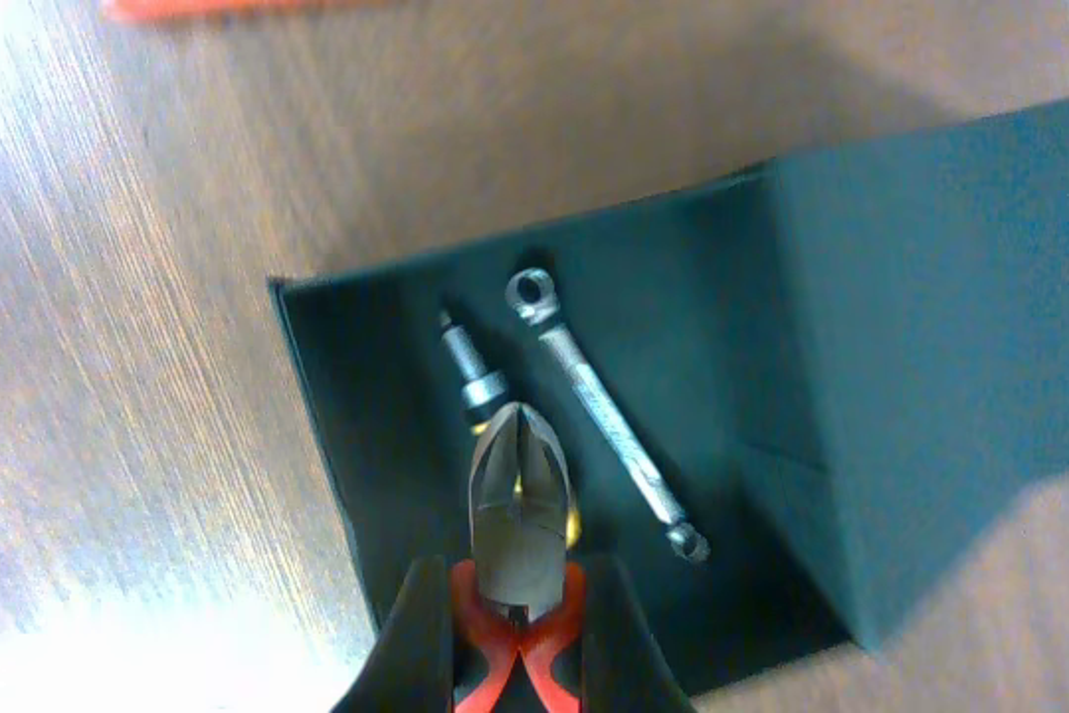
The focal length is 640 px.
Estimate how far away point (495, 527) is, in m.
0.078
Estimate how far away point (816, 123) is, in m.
0.319
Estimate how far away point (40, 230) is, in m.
0.272
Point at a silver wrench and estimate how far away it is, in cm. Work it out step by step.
Location: (529, 290)
Opposite edges: (519, 274), (707, 555)
Size in the image = √((707 − 519)² + (555 − 274)²) = 338 px
Real size ≈ 16.9 cm
Depth = focal length × real size / size in the image = 640 × 16.9 / 338 = 32.0 cm
